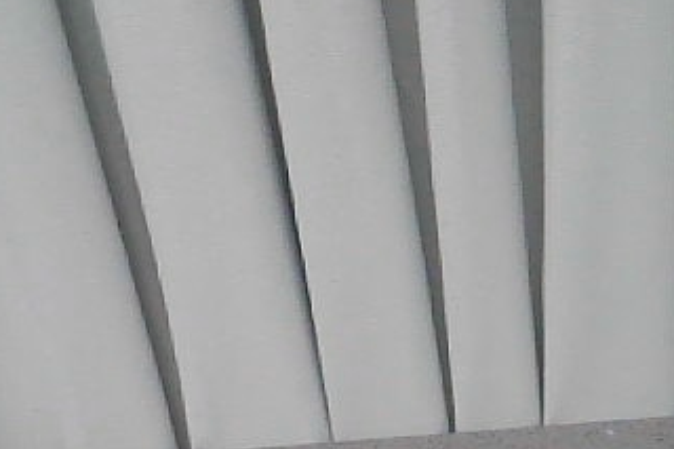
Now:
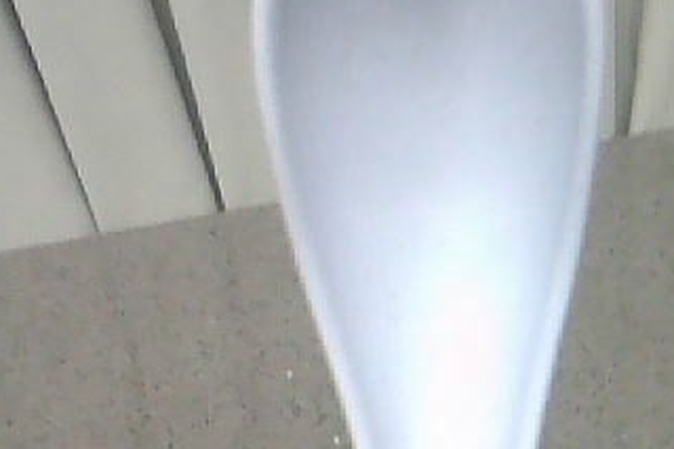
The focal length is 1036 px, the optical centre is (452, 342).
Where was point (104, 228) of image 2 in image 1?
[338, 438]
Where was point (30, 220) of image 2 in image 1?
[271, 422]
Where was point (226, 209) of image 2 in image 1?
[457, 431]
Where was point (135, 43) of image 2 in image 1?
[400, 266]
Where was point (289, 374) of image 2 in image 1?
out of view
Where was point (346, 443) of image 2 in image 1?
out of view
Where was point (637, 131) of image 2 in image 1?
out of view
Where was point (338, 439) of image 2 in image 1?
out of view
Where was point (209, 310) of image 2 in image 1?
out of view
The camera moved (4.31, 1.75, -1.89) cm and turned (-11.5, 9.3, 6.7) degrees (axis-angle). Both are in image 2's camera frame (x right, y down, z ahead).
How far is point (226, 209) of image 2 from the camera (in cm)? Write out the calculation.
Match in image 1: (457, 431)
Lens distortion: small
Without the rotation = (457, 431) rotated by (11.5, -9.3, -6.7) degrees = (285, 231)
Parallax in x = 285 - 226 = 59 px
Pixels from centre = 285 - 452 = -167 px
Depth = (focal length * move right - pixels from centre * move ahead) / parallax = (1036 * 4.31 - (-167) * (-1.89)) / 59 = (4465.16 - 315.63) / 59 = 4149.53 / 59 = 70.3 cm
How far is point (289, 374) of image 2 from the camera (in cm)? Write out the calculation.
Match in image 1: out of view, so can't triangulate
Depth: about 57.5 cm
